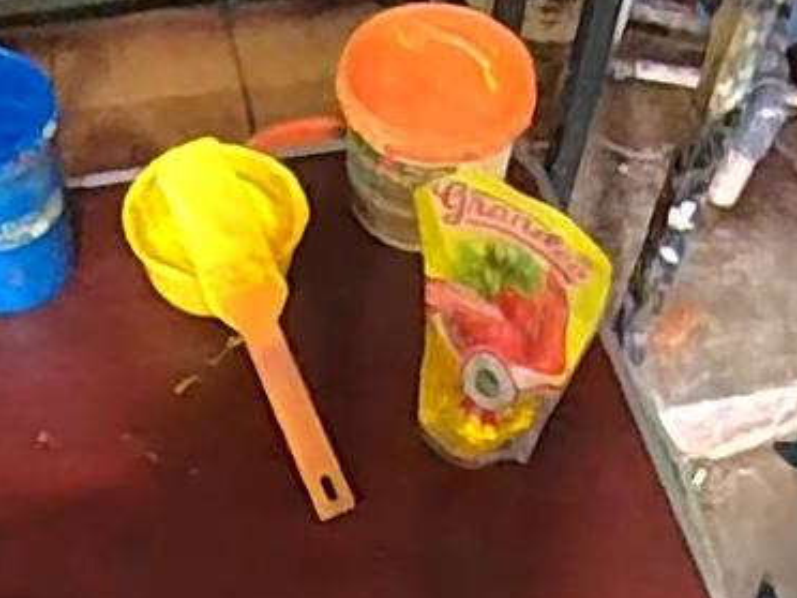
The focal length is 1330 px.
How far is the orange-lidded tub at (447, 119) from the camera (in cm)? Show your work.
Opposite edges: (416, 2), (416, 252)
True span ≈ 16.9 cm
Apparent span = 252 - 2 = 250 px
Depth = focal length · true span / apparent span = 1330 · 16.9 / 250 = 89.9 cm
